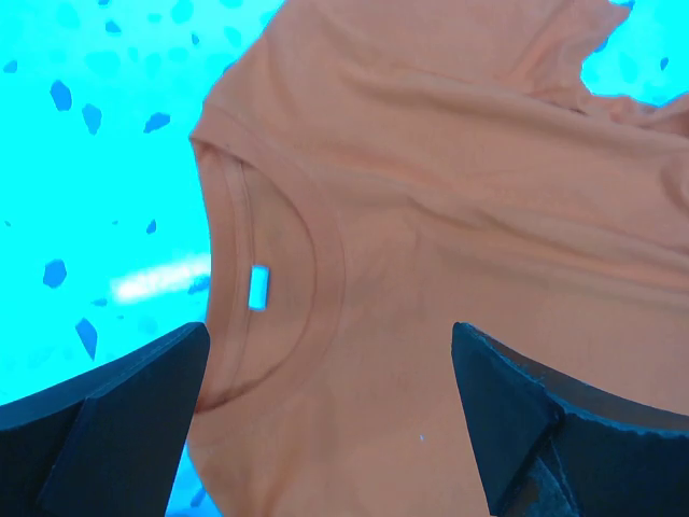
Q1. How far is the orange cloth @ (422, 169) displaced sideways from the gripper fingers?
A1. 0.057 metres to the right

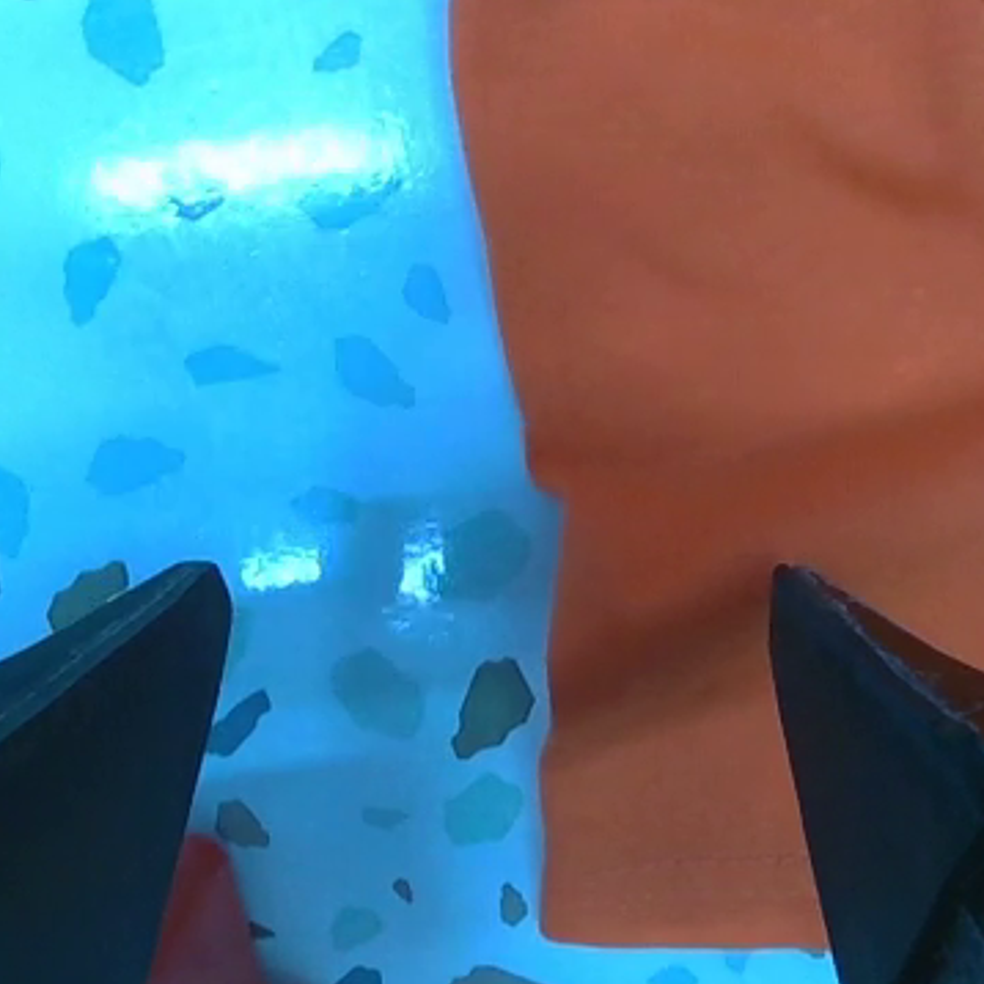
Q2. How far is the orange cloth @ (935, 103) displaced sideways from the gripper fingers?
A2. 0.067 metres to the right

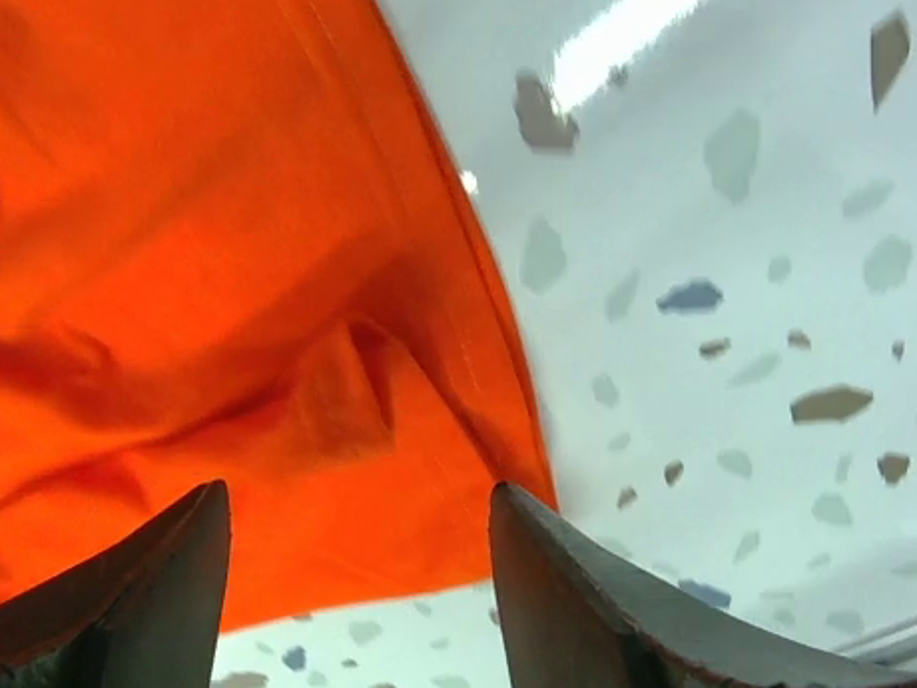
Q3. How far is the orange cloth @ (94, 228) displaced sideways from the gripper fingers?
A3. 0.068 metres to the left

